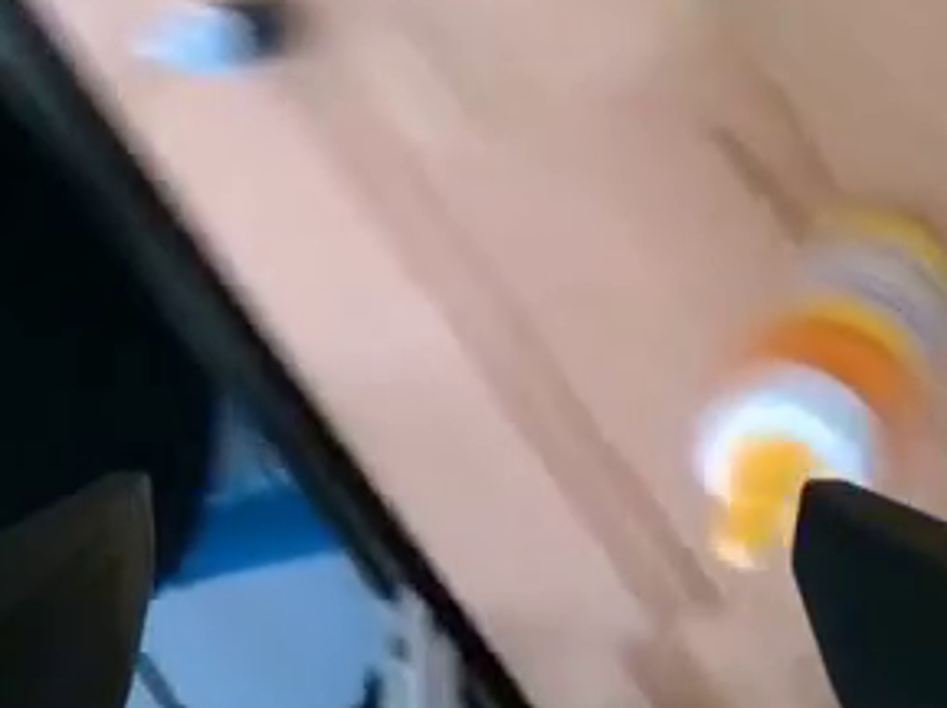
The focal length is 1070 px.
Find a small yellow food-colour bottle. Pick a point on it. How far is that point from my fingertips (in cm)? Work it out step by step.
Where the fingertips would meet: pixel (488, 528), depth ≈ 10.9 cm
Small yellow food-colour bottle: pixel (807, 417), depth ≈ 17.6 cm
Ahead = object depth − fingertip depth = 17.6 − 10.9 = 6.7 cm
Right of the fingertips ≈ 6.0 cm
Down from the fingertips ≈ -0.7 cm
Total distance = √(ahead² + right² + down²) = √(6.7² + 6.0² + (-0.7)²) = 9.0 cm
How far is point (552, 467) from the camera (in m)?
0.327
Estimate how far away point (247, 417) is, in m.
0.387
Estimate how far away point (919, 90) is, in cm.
23.1
